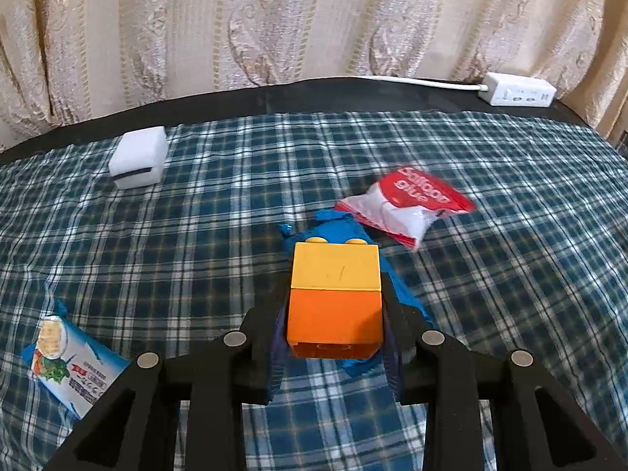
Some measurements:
A tray lid slides in from the camera's right side. Which is hidden first: the red-and-white packet at pixel (408,198) or the white power strip at pixel (505,89)?
The white power strip
Which appears later when sweeping across the photo from left to right, the red-and-white packet at pixel (408,198) or the white power strip at pixel (505,89)?
The white power strip
Sweeping your eyes across from the right edge, would the small white box at pixel (136,163) be seen before or after the midpoint?
After
